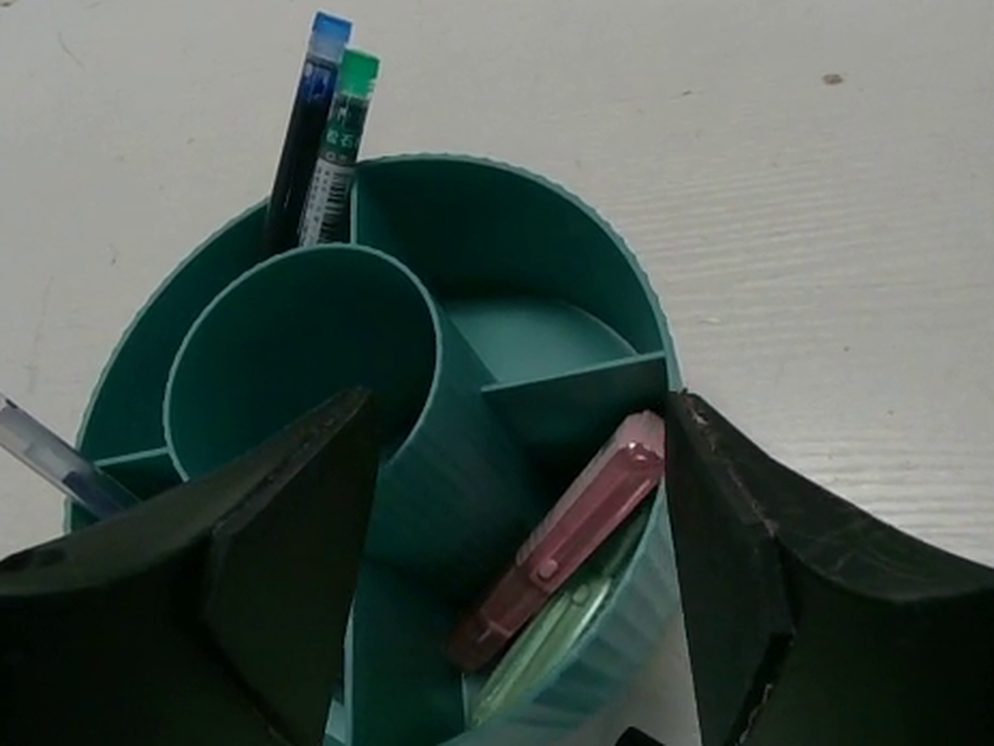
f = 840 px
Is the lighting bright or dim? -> Fairly dim
Along the tool's pointing axis, how far past the tip is the organizer at (524, 229)? Roughly is fine. -> roughly 9 centimetres
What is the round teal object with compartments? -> A desk organizer
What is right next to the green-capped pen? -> A blue-capped pen
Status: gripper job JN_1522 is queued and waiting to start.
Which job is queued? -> The queued job is JN_1522.
whats the distance to the spot at (558, 537) from the gripper fingers
Roughly is fine. -> roughly 6 centimetres
